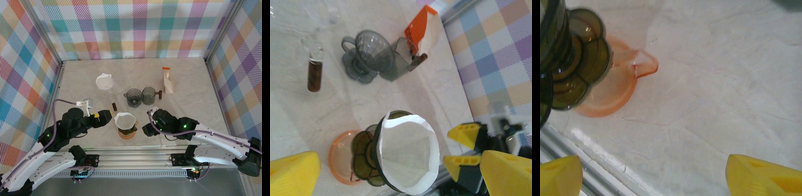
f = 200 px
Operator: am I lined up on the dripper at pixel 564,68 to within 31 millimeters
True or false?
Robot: False
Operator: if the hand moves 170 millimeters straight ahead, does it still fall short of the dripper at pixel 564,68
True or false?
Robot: False
